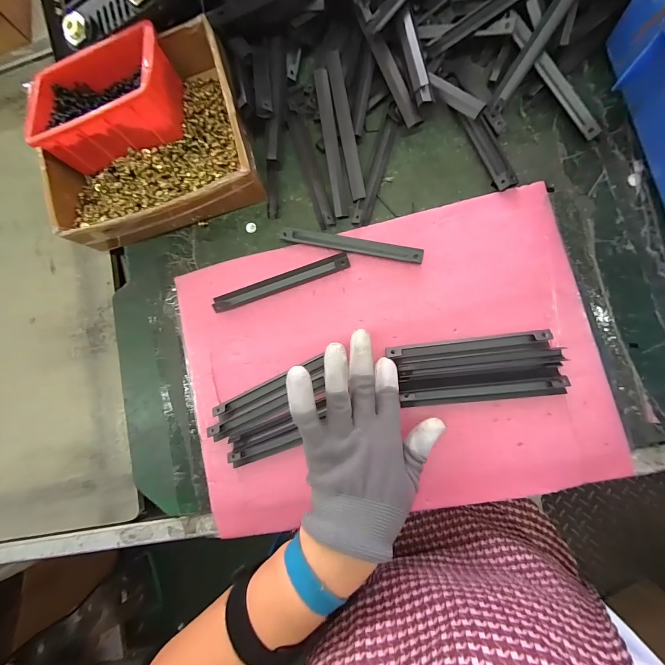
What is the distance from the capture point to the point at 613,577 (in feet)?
2.96

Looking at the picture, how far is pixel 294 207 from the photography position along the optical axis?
340 mm

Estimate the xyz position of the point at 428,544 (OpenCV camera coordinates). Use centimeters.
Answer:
(9.7, 21.4, 31.7)

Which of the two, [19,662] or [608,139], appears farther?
[19,662]

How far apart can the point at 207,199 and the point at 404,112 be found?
21.3cm

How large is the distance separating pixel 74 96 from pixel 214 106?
0.15 m

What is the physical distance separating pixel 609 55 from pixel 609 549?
119.8 centimetres

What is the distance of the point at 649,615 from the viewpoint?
0.86 m

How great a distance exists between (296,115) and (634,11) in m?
0.31

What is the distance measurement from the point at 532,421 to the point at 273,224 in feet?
1.06

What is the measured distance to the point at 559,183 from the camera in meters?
0.30

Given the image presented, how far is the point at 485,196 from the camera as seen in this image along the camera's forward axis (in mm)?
310

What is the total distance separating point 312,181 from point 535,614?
404mm

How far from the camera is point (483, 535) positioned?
0.983 ft

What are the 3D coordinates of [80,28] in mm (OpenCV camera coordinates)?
(-254, -306, 316)

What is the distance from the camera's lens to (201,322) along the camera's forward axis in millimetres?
334

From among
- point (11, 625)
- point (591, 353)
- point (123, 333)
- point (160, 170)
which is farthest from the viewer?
point (11, 625)

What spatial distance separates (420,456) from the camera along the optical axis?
0.26 meters

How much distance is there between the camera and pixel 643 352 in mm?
280

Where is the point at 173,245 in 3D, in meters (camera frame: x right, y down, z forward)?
(-0.181, -0.099, 0.356)

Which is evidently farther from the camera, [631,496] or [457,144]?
[631,496]

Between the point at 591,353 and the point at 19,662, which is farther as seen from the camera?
the point at 19,662

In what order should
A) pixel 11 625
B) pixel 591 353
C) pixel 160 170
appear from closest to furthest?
pixel 591 353
pixel 160 170
pixel 11 625
